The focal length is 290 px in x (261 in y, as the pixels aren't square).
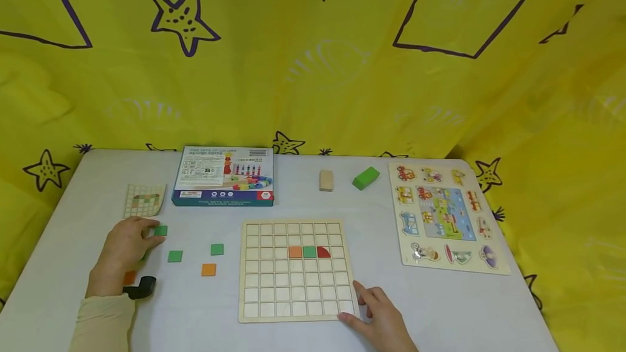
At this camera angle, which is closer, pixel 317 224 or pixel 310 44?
pixel 310 44

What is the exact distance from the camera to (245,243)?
582 mm

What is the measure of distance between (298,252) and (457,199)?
1.344ft

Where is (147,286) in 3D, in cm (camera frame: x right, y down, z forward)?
(-29.2, 21.6, 46.8)

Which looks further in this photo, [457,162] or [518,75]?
[457,162]

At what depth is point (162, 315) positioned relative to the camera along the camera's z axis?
0.476 m

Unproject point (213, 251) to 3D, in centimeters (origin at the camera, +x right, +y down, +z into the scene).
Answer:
(-20.5, 17.3, 56.5)

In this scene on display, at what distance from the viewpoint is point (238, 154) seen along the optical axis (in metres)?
0.686

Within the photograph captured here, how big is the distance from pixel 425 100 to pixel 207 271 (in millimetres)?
567

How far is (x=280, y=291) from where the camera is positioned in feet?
1.748

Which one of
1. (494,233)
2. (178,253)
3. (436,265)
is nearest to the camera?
(178,253)

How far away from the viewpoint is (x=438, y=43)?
19.57 inches

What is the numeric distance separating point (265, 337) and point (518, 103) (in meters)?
0.699

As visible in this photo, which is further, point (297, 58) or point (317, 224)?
point (317, 224)

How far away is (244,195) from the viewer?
621mm

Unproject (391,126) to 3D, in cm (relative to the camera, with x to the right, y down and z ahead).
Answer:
(17.0, -12.1, 66.3)

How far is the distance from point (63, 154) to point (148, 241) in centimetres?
34.7

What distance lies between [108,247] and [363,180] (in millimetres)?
549

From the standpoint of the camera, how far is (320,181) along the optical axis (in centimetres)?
70.2

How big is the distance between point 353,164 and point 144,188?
1.685 ft

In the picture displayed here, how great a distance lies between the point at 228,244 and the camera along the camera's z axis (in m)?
0.578

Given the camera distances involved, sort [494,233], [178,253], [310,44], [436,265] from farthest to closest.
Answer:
[494,233] → [436,265] → [178,253] → [310,44]

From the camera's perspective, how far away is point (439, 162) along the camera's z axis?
785 mm
